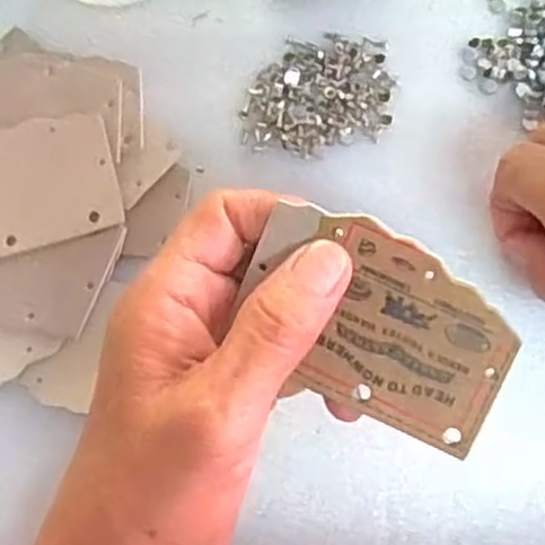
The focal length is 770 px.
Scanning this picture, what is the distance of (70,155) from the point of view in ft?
1.089

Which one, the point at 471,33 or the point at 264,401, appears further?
the point at 471,33

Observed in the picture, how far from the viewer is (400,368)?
238 mm

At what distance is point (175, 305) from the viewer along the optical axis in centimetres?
22.5

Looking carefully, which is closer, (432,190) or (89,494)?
(89,494)

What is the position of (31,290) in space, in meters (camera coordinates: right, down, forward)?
(-0.101, 0.007, 0.327)

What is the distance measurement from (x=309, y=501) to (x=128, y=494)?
11.2 cm

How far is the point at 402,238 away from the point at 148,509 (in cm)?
10.4

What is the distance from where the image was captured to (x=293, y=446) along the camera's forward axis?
30.8cm

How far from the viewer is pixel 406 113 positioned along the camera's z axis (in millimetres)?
348

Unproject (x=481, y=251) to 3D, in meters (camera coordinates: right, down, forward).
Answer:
(0.089, -0.009, 0.327)

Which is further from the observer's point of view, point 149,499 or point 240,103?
point 240,103

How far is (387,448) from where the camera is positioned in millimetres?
306

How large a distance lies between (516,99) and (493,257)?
0.249 ft

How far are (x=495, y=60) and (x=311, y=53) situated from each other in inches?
3.35

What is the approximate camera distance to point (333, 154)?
0.345 meters

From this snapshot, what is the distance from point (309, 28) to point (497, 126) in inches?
4.08

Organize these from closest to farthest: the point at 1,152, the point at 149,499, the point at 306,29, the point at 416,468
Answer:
the point at 149,499 → the point at 416,468 → the point at 1,152 → the point at 306,29

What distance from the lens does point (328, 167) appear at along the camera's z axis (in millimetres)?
344

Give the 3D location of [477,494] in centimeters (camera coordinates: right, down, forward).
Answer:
(7.8, 8.4, 29.6)

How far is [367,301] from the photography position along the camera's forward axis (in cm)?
23.6

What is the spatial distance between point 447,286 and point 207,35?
0.210 meters

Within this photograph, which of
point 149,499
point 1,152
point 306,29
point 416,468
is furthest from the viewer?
point 306,29
